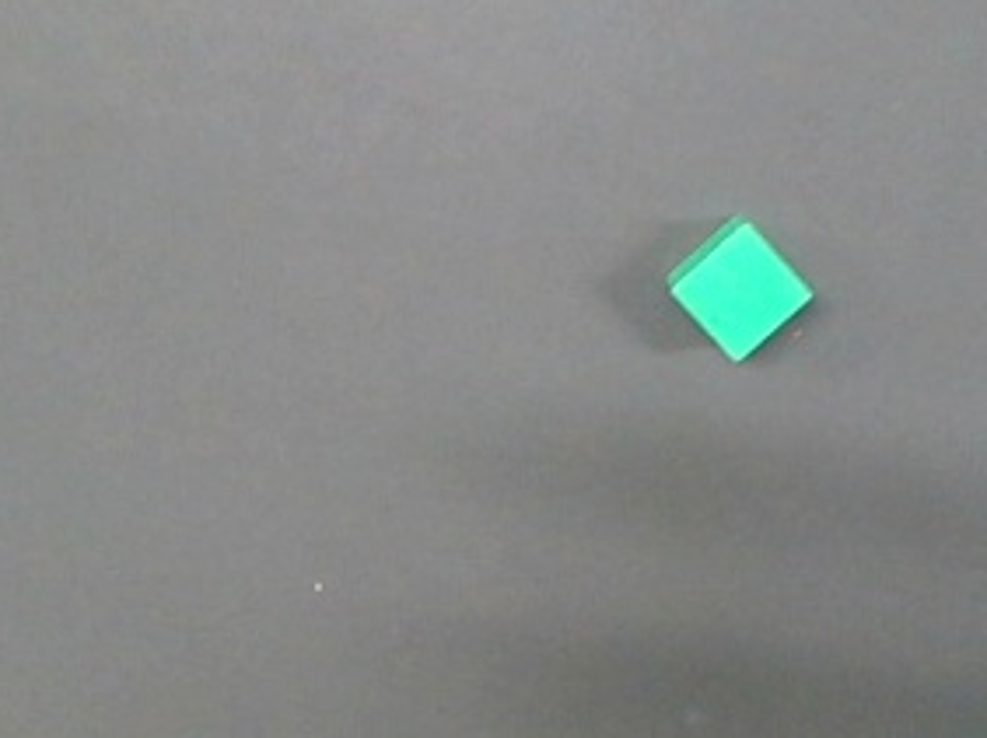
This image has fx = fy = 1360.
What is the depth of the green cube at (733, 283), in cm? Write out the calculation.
Real span ≈ 4.0 cm
Edge pixels: (700, 246), (775, 329)
Apparent span = sqrt((775 - 700)^2 + (329 - 246)^2) = 112 px
Depth = focal length * real span / apparent span = 1360 * 4.0 / 112 = 48.6 cm
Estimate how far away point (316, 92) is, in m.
0.487
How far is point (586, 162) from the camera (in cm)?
49.2
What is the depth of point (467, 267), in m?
0.502
